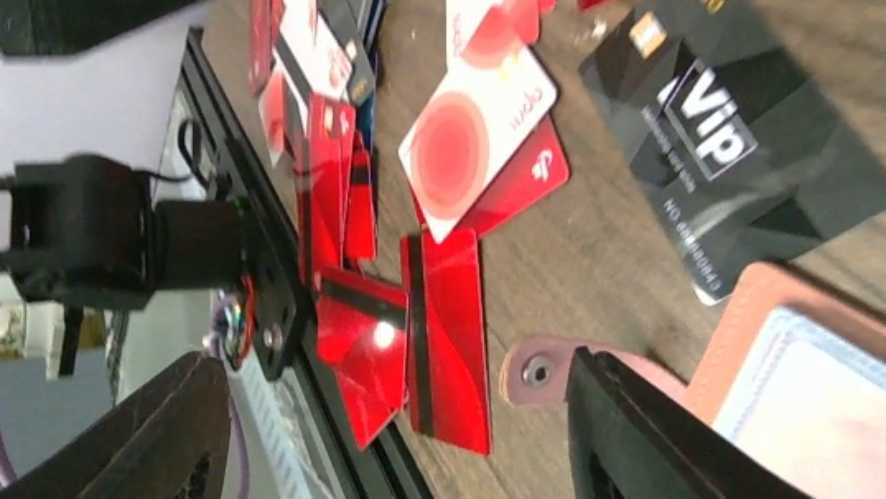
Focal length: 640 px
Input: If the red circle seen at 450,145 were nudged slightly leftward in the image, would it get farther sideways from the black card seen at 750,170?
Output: yes
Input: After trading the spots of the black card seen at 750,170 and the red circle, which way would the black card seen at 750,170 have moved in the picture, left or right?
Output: left
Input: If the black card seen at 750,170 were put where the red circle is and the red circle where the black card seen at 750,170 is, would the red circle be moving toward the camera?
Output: yes
